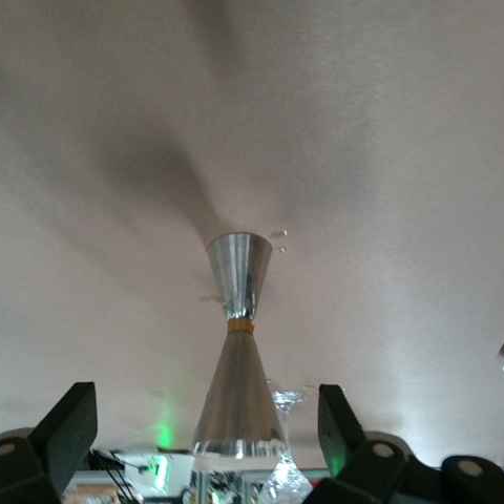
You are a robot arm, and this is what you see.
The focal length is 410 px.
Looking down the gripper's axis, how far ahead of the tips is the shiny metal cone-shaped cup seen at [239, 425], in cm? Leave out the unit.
0.9
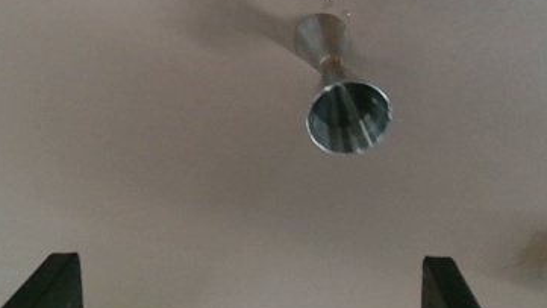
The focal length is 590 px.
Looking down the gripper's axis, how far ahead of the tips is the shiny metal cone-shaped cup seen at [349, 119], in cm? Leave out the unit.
17.6
